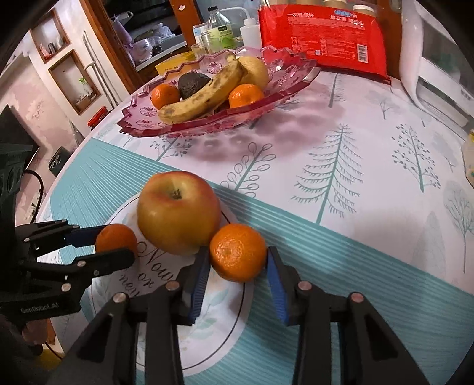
Q1. If each object's y is its pixel distance from the top edge of the image, which is farther from zero, the red-yellow apple @ (178, 210) or the banana @ (216, 91)?
A1. The red-yellow apple

Q2. Suppose a radar at the camera lens pinged once. Would the echo off the red-yellow apple @ (178, 210) arrive before the echo off the banana @ (216, 91)?
A2. Yes

